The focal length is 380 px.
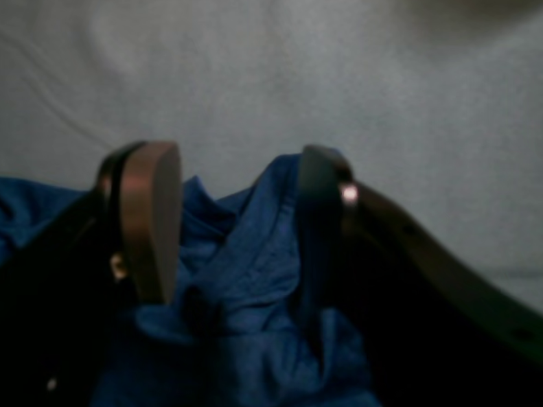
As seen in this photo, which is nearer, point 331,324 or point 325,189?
point 325,189

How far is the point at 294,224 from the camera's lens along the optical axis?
19.5 centimetres

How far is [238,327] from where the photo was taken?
0.597 ft

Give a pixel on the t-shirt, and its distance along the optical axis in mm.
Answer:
(236, 273), 189 mm

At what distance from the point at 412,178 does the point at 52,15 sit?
0.251 meters

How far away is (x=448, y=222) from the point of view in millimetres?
204

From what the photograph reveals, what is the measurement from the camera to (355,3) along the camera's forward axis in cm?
22.4

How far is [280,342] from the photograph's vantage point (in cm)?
18.0

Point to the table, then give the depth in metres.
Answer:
[278, 46], 0.223 metres

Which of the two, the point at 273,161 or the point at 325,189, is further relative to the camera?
the point at 273,161

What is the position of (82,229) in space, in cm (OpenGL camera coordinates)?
(-3.9, -0.5, -7.4)

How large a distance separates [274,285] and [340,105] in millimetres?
106

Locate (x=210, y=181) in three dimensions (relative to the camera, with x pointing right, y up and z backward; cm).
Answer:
(-3.5, 1.3, -21.3)

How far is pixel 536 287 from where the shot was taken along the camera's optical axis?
197mm

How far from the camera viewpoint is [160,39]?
22.9 cm

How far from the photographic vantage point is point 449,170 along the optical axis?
0.207m

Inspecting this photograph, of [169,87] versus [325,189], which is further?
[169,87]

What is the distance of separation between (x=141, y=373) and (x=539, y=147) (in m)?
0.235
